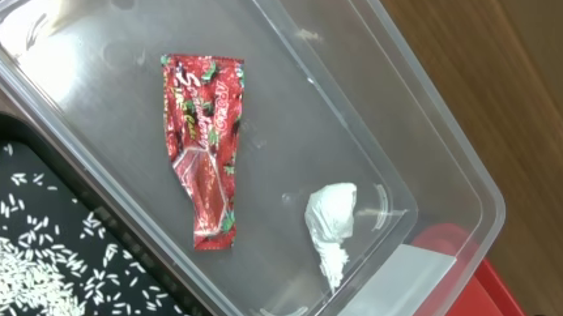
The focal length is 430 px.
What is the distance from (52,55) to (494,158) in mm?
404

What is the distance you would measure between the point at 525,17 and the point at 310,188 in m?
0.312

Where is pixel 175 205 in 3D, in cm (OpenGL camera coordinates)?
(-7.4, -3.4, -30.6)

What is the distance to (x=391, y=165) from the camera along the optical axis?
1.199 ft

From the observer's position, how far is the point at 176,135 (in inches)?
11.78

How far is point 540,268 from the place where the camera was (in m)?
0.441

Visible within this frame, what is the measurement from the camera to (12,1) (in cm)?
28.8

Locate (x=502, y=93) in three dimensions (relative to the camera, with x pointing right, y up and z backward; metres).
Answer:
(0.241, 0.071, -0.447)

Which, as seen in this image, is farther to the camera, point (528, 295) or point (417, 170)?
point (528, 295)

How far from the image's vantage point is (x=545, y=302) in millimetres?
440

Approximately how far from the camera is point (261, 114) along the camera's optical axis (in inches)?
13.39

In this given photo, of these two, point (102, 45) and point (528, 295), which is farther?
point (528, 295)

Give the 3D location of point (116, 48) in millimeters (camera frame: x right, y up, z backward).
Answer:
(-112, 74, -307)

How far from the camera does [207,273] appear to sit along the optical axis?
0.308 metres

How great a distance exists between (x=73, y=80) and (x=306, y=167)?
0.575 ft

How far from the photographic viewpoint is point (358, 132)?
365 mm

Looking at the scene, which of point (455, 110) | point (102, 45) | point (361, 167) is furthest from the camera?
point (455, 110)

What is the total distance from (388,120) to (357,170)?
5.6cm

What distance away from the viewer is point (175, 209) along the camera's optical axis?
306 millimetres

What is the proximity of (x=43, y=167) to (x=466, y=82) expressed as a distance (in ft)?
1.251

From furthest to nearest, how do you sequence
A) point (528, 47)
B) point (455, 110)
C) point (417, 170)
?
point (528, 47) → point (455, 110) → point (417, 170)

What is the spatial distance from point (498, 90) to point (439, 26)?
98 mm

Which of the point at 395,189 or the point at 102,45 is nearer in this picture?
the point at 102,45
